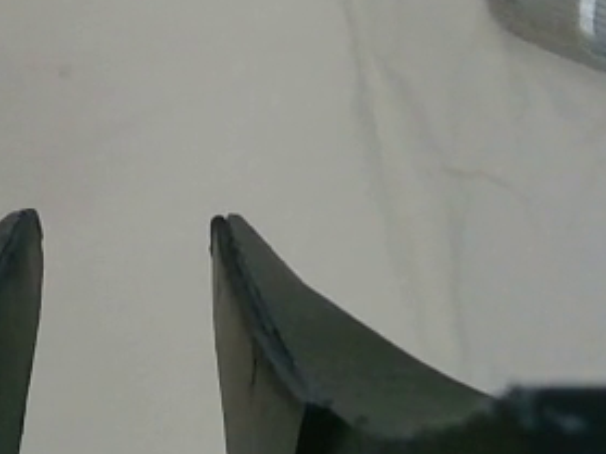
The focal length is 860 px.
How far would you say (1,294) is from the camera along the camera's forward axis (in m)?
0.105

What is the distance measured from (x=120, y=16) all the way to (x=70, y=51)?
1.07 inches

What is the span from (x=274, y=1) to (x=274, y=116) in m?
0.055

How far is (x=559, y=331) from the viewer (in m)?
0.579

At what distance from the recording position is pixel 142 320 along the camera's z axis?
15.91 inches

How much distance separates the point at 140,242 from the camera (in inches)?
15.42

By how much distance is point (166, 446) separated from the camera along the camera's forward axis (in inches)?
17.03

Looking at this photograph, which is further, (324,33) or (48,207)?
(324,33)

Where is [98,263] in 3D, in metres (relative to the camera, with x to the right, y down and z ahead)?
(-0.093, 0.017, 0.383)

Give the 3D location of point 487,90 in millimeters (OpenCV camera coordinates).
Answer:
(100, -76, 489)

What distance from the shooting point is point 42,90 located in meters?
0.346

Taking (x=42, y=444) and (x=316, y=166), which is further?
(x=316, y=166)

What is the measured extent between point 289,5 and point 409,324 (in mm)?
198

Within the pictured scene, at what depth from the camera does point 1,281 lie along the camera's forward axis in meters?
0.106

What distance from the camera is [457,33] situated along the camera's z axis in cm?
46.6

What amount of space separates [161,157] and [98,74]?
5.0 centimetres

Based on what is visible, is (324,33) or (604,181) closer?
(324,33)

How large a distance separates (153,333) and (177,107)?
4.29 inches

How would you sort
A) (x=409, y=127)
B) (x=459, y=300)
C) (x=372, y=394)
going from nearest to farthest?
(x=372, y=394) → (x=409, y=127) → (x=459, y=300)

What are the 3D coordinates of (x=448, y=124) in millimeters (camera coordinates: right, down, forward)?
(78, -56, 480)

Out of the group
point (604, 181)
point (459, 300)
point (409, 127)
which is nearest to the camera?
point (409, 127)

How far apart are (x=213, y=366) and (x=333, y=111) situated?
0.140 metres

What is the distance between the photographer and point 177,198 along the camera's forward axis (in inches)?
15.62
